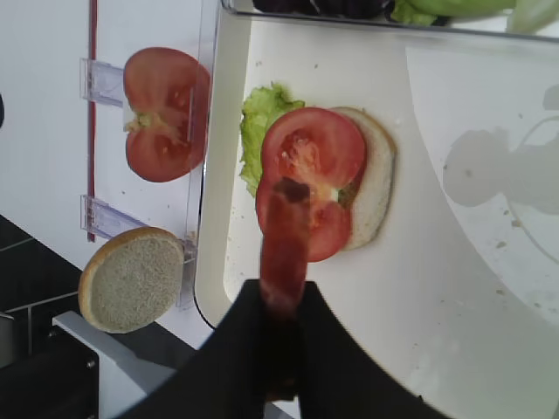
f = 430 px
- I'm about to grab the tomato slice seen at (166,82). How wide is it? Reply in plain English.
- About 4.7 cm.
- real length of the tomato slice seen at (166,82)? Reply in plain English.
- Roughly 9.2 cm.
- The tray seen at (449,300) and the tomato slice seen at (166,82): distance? Reply in plain English.
- Looks like 22.8 cm.
- Seen from the camera, which is farther off, the tomato slice seen at (166,82) or the tray seen at (449,300)? Reply in plain English.
- That's the tomato slice.
